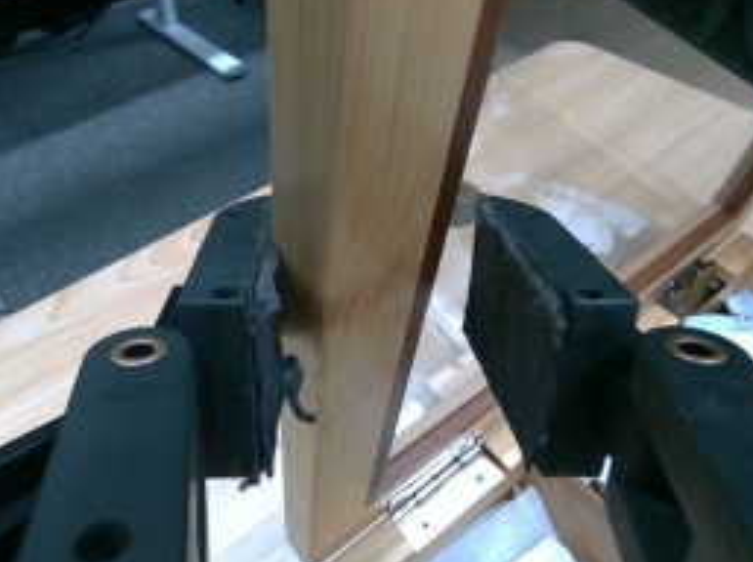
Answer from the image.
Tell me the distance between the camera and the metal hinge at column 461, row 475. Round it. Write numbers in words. Nineteen centimetres.
